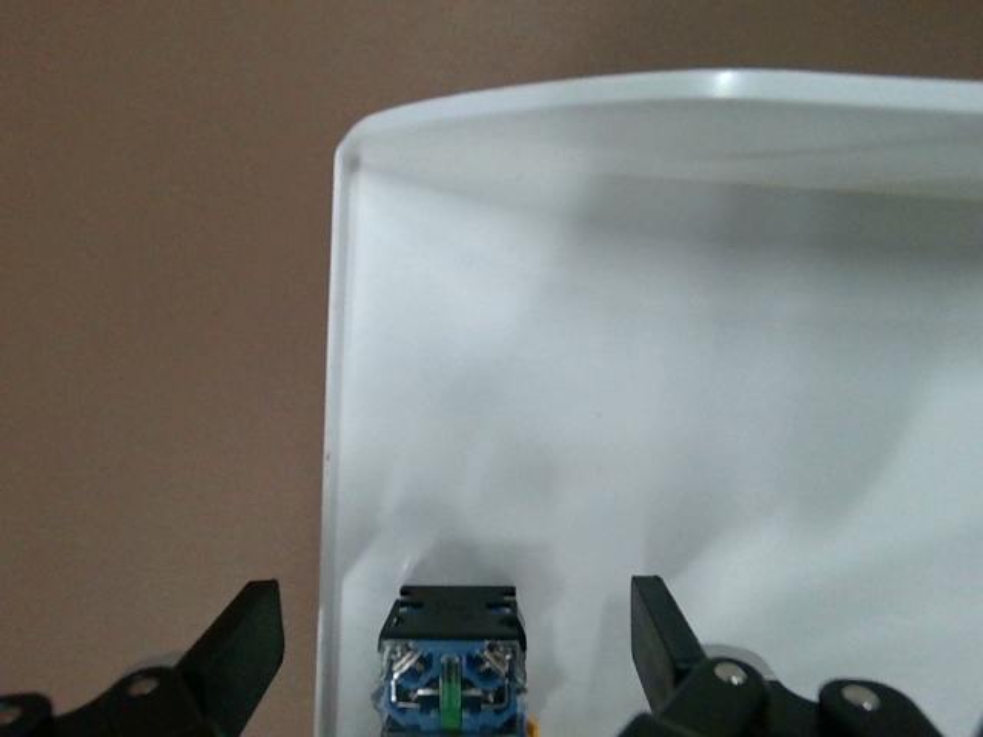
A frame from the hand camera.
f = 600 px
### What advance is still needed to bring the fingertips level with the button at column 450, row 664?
Roughly 0.2 in ahead of the tips.

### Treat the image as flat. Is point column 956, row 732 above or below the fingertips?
In the image, point column 956, row 732 is below the fingertips.

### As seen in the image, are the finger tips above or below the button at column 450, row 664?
The finger tips appear above the button at column 450, row 664 in the image.

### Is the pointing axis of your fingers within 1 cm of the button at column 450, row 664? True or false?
false

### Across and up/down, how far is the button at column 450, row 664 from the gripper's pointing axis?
It's 0.1 in left and 1.0 in down in the gripper's frame.

